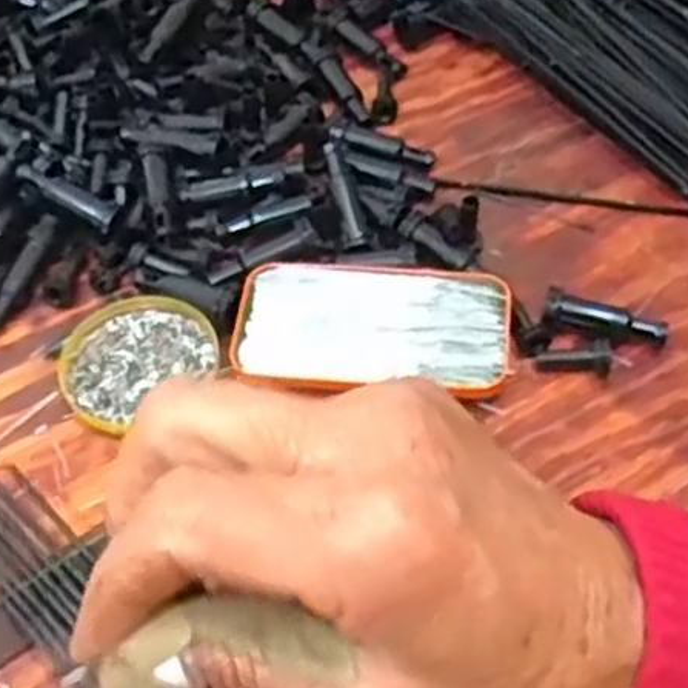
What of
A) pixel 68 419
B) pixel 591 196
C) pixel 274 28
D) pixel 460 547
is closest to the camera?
pixel 460 547

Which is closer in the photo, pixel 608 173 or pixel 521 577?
pixel 521 577

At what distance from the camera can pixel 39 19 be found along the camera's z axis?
0.71 m

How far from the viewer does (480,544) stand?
21.4 cm

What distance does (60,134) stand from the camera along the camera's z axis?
66.6 cm

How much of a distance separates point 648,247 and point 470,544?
1.415 ft

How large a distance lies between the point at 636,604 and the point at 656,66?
20.35 inches

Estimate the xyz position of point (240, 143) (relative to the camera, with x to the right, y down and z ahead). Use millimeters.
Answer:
(-66, -128, 669)

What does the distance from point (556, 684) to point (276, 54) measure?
563mm

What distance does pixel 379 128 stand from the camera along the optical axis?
68.0cm

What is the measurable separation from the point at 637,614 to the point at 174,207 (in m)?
0.44

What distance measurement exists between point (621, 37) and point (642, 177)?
111mm

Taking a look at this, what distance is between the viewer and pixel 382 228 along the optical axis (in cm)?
60.2

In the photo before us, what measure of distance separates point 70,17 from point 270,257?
0.819 ft

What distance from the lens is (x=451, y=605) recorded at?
0.685 ft

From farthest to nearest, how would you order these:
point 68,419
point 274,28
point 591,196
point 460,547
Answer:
point 274,28 → point 591,196 → point 68,419 → point 460,547

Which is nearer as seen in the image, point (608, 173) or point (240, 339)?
point (240, 339)

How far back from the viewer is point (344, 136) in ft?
2.12

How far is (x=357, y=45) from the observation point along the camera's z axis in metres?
0.72

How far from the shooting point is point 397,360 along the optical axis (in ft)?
1.81

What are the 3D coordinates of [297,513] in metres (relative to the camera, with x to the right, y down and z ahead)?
(-0.009, 0.034, 0.208)

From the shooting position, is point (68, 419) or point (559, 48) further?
point (559, 48)

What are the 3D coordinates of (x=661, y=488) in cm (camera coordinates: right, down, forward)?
(15.8, 7.2, 51.7)
